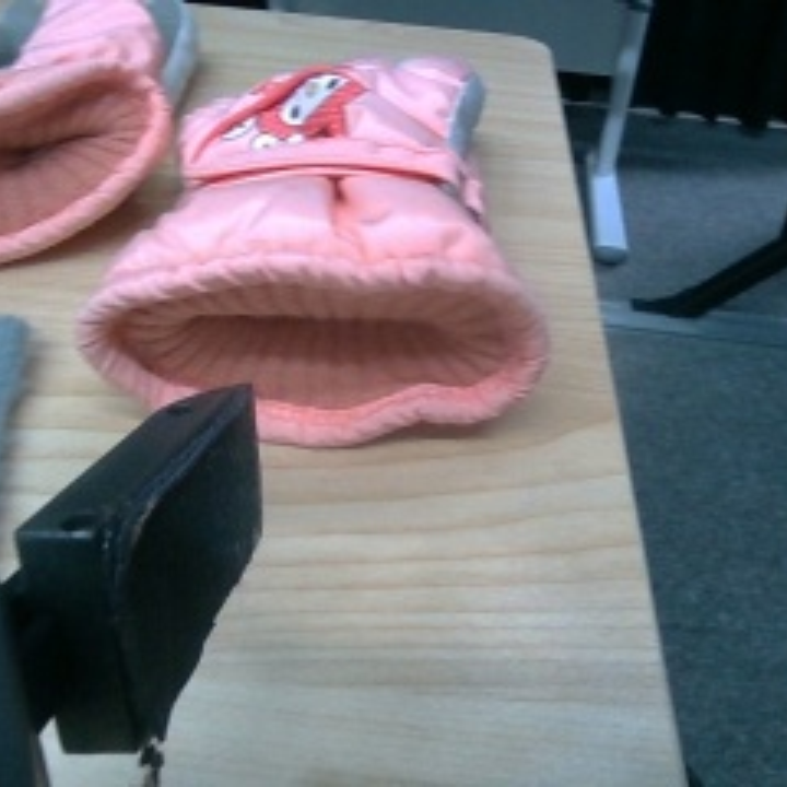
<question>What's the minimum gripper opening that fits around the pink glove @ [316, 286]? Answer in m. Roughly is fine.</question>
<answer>0.08</answer>
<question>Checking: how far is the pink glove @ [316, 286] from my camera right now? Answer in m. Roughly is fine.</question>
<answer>0.14</answer>
